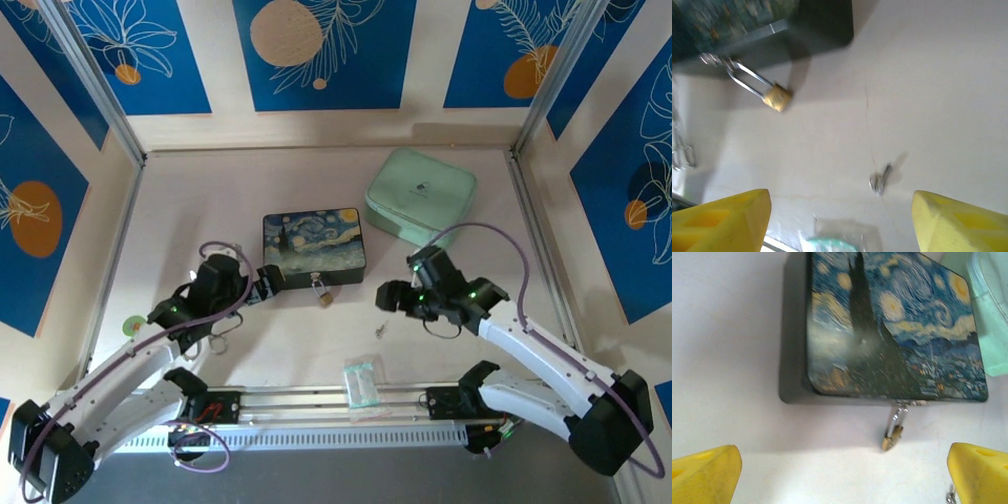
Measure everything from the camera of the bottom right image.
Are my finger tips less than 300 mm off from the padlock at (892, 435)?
yep

